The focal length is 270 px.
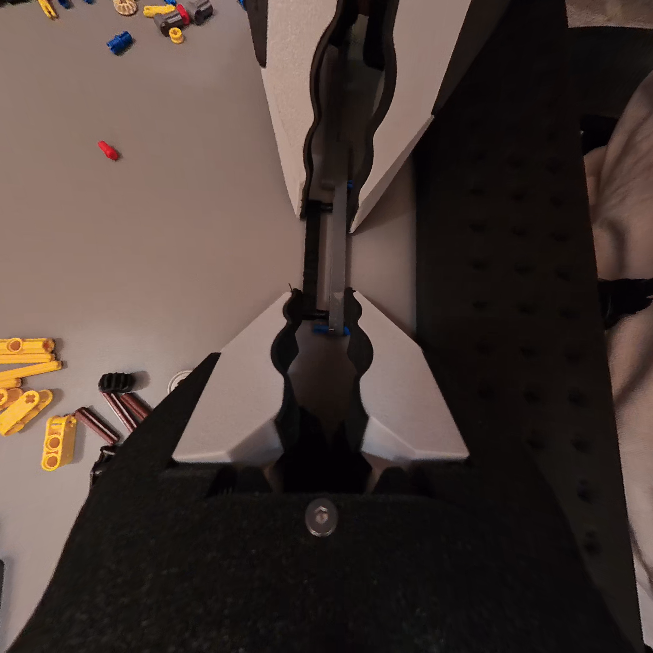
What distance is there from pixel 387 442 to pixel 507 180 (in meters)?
0.164

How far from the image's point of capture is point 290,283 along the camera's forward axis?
0.155 metres

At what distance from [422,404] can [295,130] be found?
0.125 metres

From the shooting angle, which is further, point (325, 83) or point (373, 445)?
point (325, 83)

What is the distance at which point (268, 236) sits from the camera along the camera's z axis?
15.9 centimetres

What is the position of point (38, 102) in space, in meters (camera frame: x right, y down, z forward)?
(-0.169, -0.131, 0.161)

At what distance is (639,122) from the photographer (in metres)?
0.177

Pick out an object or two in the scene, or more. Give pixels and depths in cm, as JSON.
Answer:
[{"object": "dark perforated board", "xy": [512, 282], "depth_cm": 14.3}, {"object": "black beam", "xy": [311, 254], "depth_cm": 15.5}, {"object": "red pin", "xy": [107, 150], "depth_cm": 15.4}, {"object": "grey beam", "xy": [337, 254], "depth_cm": 15.5}]

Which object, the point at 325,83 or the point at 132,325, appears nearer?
the point at 132,325

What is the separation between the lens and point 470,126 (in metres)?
0.158

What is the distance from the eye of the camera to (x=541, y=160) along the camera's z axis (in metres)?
0.157

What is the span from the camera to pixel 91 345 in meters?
0.140

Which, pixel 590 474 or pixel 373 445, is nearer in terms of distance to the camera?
pixel 373 445

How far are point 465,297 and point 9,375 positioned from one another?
22.6 centimetres

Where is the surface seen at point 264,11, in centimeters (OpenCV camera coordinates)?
(-2.2, -11.3, 9.8)

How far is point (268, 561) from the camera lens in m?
0.044

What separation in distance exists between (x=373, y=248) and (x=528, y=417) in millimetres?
117

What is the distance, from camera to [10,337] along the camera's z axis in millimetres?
138
